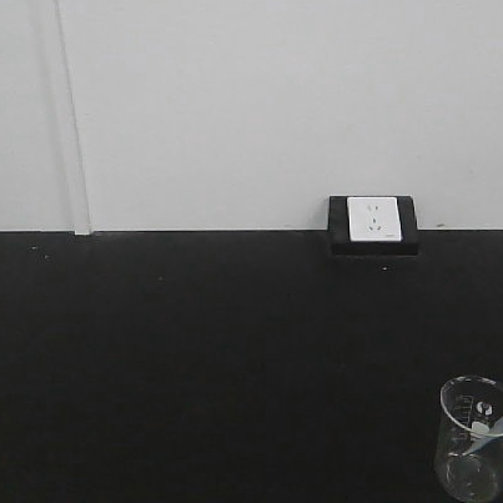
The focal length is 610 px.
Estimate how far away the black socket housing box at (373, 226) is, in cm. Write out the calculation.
Opposite edges: (373, 195), (373, 256)
True span ≈ 10.8 cm
Apparent span = 256 − 195 = 61 px
Distance from the camera = focal length × true span / apparent span = 610 × 10.8 / 61 = 108.0 cm
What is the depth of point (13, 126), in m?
1.031
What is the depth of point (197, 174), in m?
1.061
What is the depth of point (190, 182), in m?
1.067
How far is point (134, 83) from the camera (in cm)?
98.9
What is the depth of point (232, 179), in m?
1.064
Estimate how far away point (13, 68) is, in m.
0.990
